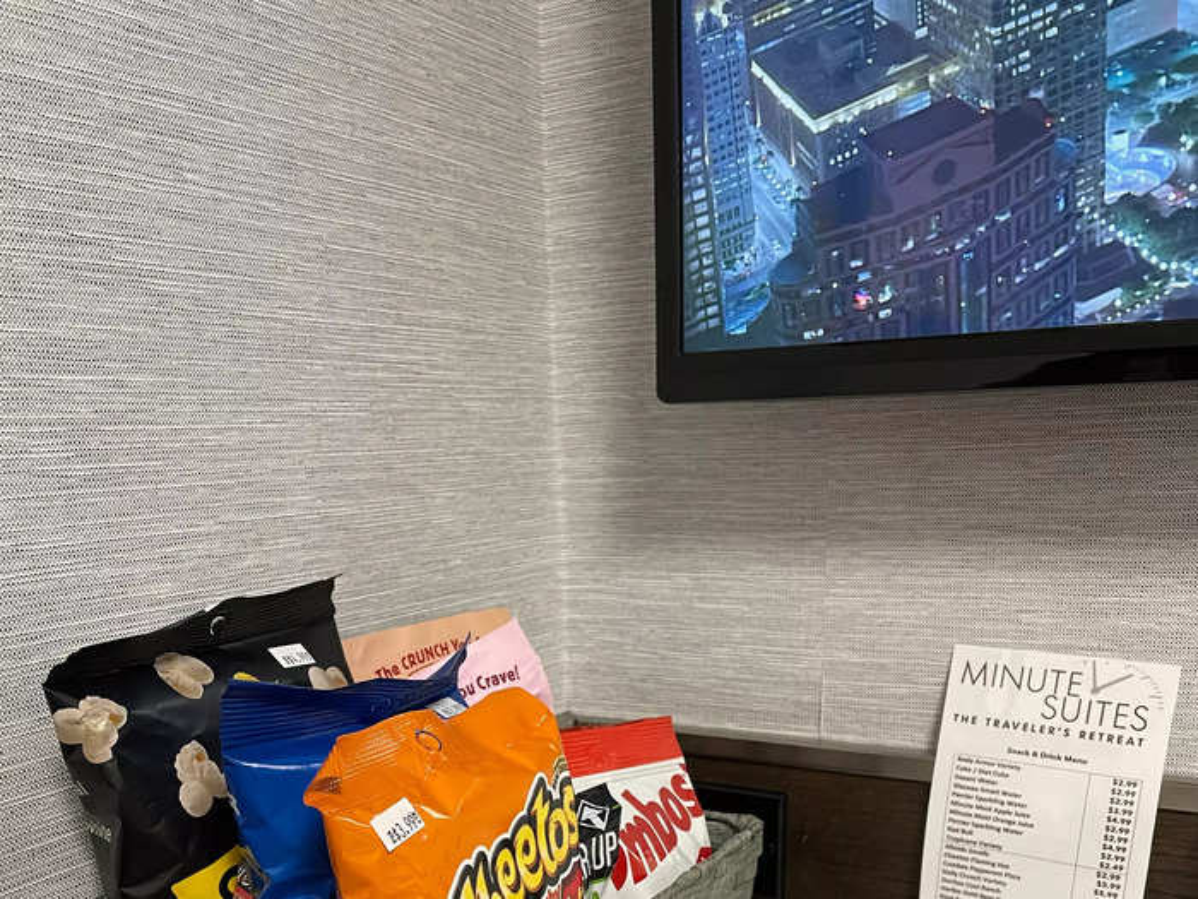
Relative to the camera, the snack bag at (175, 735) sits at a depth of 803 mm.
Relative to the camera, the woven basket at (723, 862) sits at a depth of 956 mm.
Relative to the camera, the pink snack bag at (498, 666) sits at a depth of 1019 mm.
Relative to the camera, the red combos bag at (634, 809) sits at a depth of 957 mm.
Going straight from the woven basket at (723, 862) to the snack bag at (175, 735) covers 332 mm.
